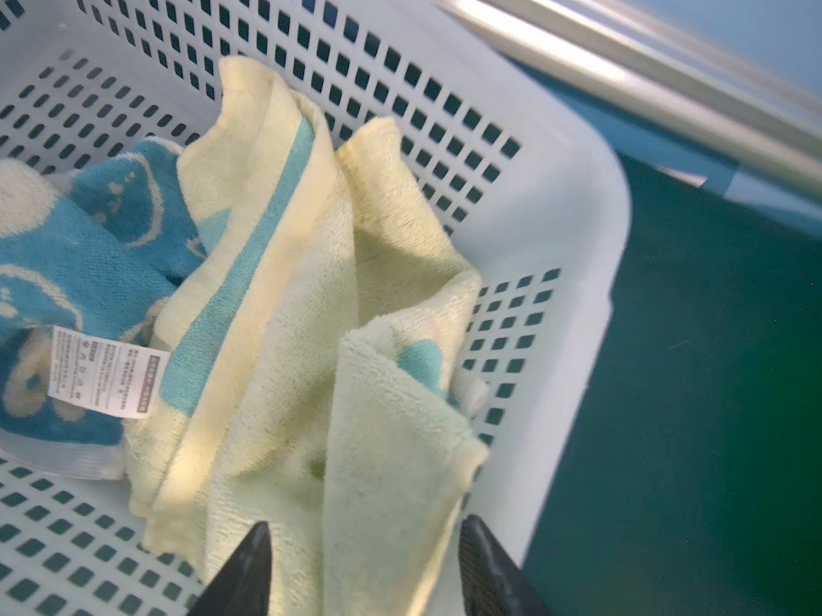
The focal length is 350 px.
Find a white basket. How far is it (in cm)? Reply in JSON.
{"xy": [40, 72], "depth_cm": 20.5}
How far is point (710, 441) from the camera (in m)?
0.26
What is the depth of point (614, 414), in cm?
25.1
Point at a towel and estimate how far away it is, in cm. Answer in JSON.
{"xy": [2, 251], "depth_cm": 13.2}
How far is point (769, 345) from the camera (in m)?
0.29
